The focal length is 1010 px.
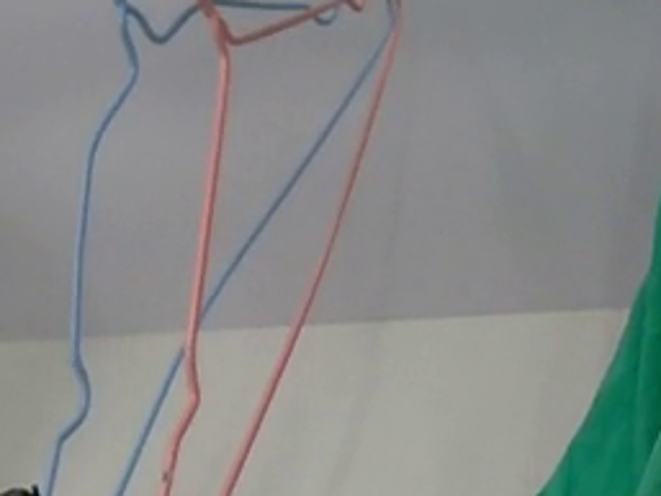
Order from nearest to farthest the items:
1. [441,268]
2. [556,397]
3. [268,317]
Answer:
[556,397]
[441,268]
[268,317]

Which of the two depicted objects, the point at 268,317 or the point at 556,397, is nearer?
the point at 556,397

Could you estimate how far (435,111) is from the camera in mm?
782

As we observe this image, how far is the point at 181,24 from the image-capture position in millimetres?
768

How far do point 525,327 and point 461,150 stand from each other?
171 mm

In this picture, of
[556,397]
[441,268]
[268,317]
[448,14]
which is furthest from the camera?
[268,317]

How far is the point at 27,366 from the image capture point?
1.011m

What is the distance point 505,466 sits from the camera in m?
0.742

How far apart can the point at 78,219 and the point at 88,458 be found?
0.216m

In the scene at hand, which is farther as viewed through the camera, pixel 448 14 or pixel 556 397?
pixel 556 397

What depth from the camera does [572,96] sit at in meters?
0.749

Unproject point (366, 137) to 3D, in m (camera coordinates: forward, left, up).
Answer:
(0.797, -0.028, 0.084)

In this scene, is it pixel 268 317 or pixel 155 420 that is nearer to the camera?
pixel 155 420

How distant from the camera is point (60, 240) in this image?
951 mm

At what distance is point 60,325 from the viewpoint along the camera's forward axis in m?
1.025

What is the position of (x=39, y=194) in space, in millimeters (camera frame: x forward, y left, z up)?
(920, 259, 47)

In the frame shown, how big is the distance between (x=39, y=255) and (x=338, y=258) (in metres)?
0.293

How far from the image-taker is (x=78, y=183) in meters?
0.904

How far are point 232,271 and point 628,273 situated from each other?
0.347 meters

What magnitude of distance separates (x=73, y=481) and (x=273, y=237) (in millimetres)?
272

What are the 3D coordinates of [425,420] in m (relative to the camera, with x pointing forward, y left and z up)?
(0.803, -0.077, -0.139)

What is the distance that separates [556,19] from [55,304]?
562mm

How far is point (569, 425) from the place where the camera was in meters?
0.760
